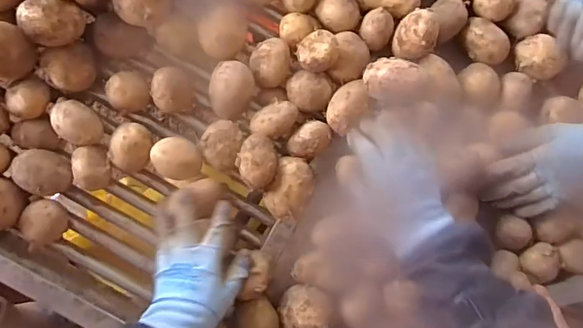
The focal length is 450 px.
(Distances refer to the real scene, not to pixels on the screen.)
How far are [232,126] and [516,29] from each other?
43.5 centimetres

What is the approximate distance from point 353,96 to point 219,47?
0.593ft

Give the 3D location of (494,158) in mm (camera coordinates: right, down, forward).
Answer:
(262, -8, 591)

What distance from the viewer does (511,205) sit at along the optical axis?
0.607m

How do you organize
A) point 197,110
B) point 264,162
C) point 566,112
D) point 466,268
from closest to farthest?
point 466,268, point 264,162, point 197,110, point 566,112

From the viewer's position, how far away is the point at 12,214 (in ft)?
1.634

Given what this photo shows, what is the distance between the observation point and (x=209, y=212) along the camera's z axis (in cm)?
53.1

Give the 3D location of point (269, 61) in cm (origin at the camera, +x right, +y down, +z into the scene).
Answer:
(-2.9, -12.8, 55.4)

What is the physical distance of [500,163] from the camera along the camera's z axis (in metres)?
0.589

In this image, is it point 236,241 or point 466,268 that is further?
point 236,241

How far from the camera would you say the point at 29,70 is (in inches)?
19.82

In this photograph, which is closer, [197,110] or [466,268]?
[466,268]

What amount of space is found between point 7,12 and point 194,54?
0.221m

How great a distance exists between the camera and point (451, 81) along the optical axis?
0.606 metres

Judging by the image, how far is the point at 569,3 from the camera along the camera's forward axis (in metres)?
0.591

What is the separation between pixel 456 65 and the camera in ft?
2.127

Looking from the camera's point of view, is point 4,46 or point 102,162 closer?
point 4,46

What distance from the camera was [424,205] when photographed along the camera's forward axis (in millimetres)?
463

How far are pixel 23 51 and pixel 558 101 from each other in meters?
0.693

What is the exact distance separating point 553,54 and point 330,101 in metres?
0.318

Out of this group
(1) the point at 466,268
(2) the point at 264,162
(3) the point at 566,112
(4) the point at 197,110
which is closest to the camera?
(1) the point at 466,268

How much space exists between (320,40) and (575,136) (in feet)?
1.121

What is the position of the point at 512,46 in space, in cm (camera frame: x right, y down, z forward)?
(31.8, -16.9, 65.6)
